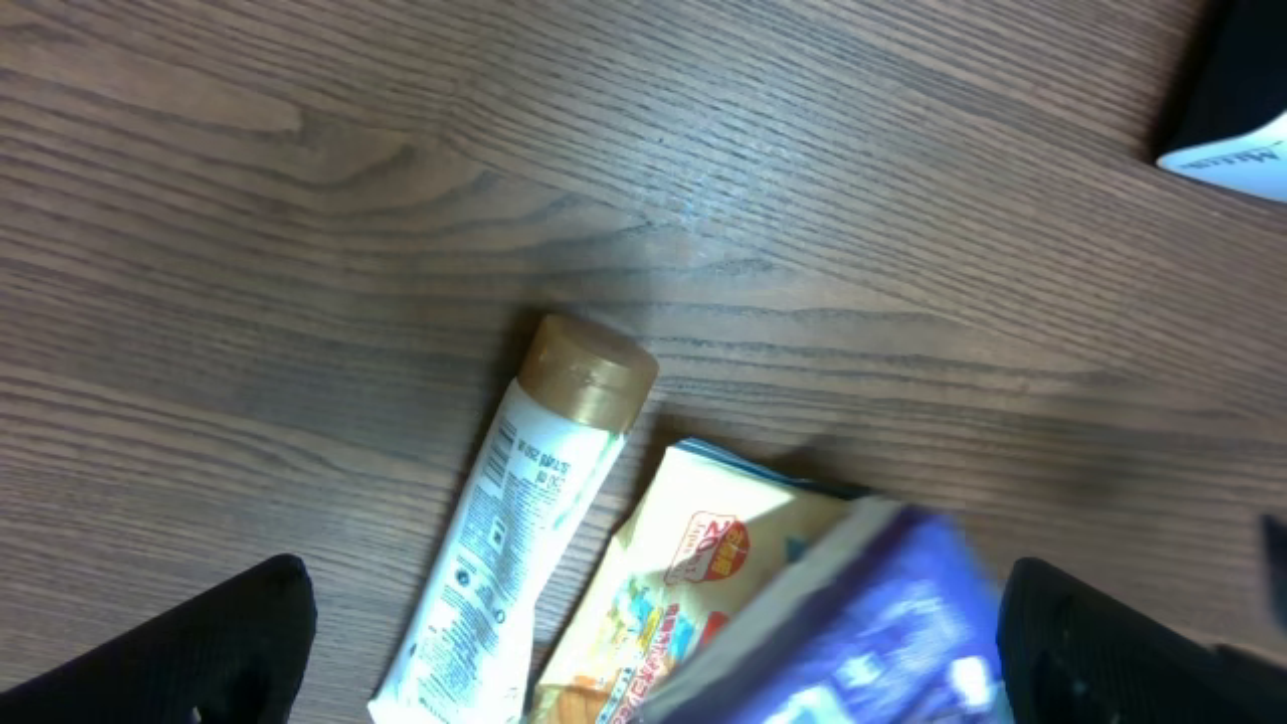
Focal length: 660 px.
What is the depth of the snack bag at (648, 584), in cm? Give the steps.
True span ≈ 14.9 cm
Edge pixels: (536, 690), (769, 471)
Span in the image = √((769 - 536)² + (690 - 471)²) = 320 px
Distance = focal length · true span / span in the image = 660 · 14.9 / 320 = 30.7 cm
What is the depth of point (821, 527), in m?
0.28
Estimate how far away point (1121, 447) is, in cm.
32.1
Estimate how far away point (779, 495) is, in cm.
28.6
